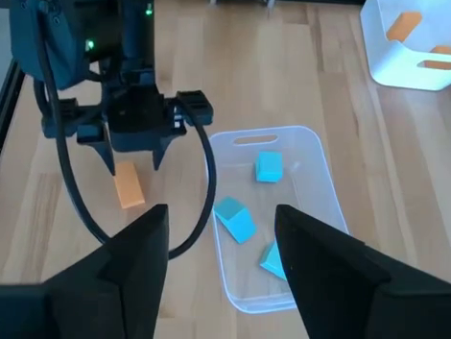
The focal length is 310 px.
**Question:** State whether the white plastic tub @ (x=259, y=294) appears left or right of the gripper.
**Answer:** right

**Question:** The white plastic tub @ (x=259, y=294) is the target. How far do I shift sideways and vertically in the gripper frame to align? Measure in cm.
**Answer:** right by 7.5 and down by 22.4

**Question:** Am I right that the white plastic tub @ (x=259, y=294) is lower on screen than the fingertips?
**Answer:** yes

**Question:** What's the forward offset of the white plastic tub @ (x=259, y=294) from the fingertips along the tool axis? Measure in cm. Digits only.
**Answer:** 19.9

